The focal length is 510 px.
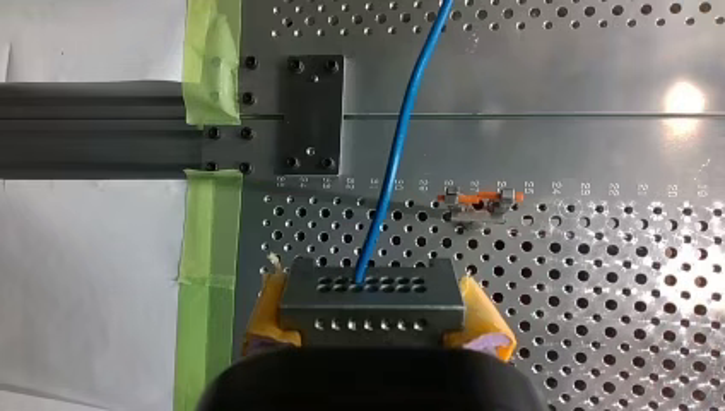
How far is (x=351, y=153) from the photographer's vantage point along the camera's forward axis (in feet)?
1.382

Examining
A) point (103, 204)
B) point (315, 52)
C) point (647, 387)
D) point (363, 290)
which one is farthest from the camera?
point (103, 204)

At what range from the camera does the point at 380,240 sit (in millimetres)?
413

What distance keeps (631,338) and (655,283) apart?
4.3cm

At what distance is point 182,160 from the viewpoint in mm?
457

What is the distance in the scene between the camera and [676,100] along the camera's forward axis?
37.8cm

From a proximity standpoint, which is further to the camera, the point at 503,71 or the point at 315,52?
the point at 315,52

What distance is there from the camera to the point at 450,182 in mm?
406

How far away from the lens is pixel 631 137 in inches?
15.07

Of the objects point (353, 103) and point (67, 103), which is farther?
point (67, 103)

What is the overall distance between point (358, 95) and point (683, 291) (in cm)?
28.5

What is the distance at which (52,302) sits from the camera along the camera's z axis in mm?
469

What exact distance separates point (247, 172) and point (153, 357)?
178mm

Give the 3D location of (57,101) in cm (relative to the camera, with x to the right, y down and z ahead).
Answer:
(-28.8, -11.1, 48.5)

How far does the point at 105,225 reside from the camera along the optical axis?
0.460 m

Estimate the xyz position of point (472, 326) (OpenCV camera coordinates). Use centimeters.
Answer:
(2.4, 2.4, 11.4)

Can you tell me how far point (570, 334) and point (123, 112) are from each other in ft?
1.392

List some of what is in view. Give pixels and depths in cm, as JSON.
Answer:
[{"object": "tabletop", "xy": [554, 146], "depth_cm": 39.2}]
